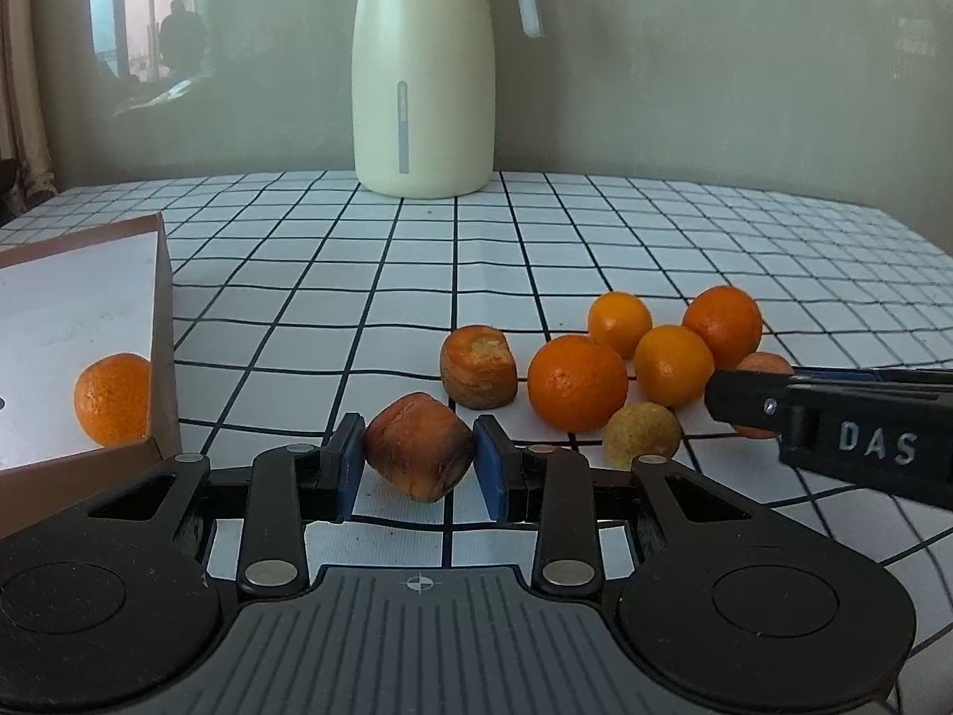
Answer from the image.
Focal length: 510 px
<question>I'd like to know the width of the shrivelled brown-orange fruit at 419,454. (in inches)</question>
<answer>1.2</answer>
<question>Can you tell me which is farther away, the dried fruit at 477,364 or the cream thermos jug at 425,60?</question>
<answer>cream thermos jug</answer>
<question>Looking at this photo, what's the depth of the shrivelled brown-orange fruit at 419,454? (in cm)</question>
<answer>13.2</answer>
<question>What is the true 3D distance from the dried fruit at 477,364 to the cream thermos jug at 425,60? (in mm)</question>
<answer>293</answer>
